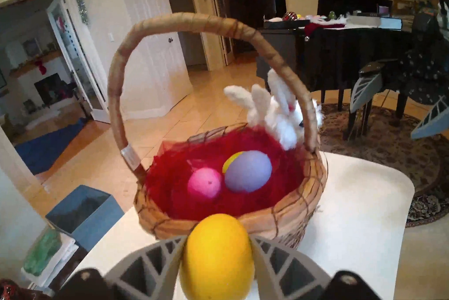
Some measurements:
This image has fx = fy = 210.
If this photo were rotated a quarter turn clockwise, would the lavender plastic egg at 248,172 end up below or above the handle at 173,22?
Below.

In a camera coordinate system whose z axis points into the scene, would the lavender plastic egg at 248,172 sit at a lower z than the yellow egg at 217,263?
No.

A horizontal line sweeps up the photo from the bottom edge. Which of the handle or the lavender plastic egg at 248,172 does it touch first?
The lavender plastic egg.

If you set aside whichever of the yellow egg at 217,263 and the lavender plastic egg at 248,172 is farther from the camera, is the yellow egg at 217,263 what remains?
Yes.

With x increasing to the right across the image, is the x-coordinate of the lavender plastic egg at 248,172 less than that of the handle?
No.

